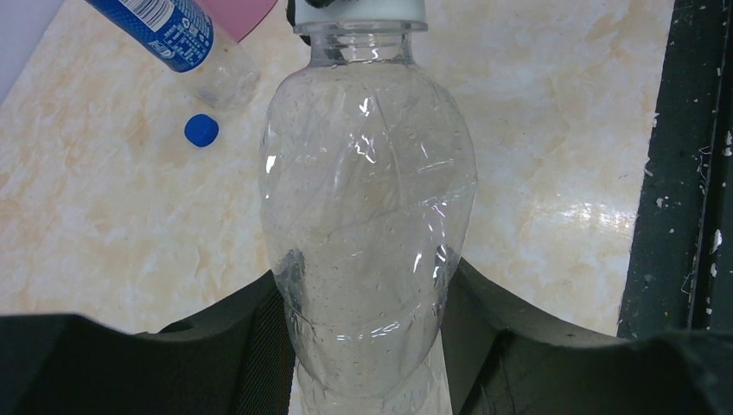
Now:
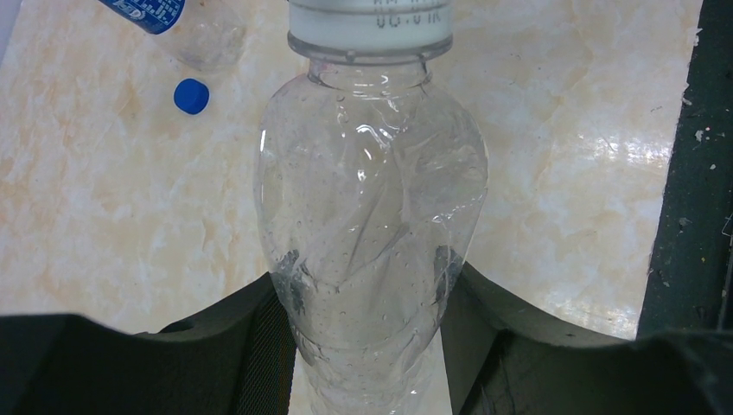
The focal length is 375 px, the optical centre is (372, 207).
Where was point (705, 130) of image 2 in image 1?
[665, 198]
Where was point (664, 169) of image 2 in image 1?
[630, 230]
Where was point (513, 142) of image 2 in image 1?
[499, 195]
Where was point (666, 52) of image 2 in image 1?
[631, 129]
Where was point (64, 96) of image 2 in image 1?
[73, 119]
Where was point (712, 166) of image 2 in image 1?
[671, 230]
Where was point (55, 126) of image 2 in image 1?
[59, 147]
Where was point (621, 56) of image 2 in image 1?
[593, 129]
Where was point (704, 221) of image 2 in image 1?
[665, 278]
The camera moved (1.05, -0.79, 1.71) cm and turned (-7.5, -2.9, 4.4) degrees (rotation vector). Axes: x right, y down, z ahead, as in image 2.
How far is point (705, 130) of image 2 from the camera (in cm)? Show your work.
Same point in image 1: (665, 198)
Lens distortion: small
Corrected for the turn = (665, 198) rotated by (7.5, 2.9, -4.4) degrees = (698, 122)
Shift in y = 122 - 130 = -8 px, too small to triangulate
Estimated depth: about 21.3 cm
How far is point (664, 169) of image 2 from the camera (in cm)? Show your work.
Same point in image 1: (630, 230)
Lens distortion: small
Corrected for the turn = (630, 230) rotated by (7.5, 2.9, -4.4) degrees = (659, 159)
Shift in y = 159 - 169 = -10 px
Pixels from centre = 159 - 207 = -48 px
Depth = (focal length * move down - pixels from centre * move ahead) / shift = (375 * (-0.79) - (-48) * 1.71) / (-10) = (-296.25 - (-82.08)) / (-10) = -214.17 / (-10) = 21.4 cm
